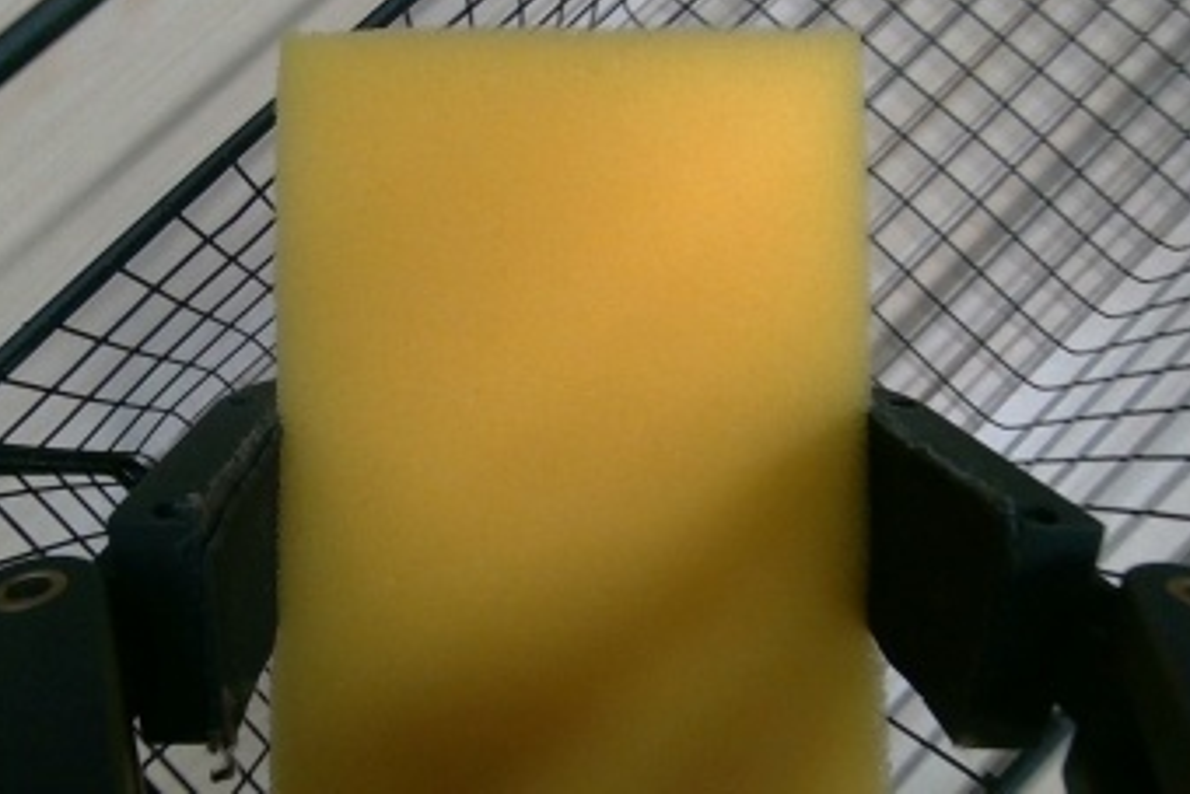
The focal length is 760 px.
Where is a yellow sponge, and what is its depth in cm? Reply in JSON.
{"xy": [572, 201], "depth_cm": 8.2}
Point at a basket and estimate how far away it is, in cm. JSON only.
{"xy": [1051, 61], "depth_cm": 19.6}
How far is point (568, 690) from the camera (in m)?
0.082
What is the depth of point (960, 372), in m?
0.189
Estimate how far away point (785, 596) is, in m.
0.083
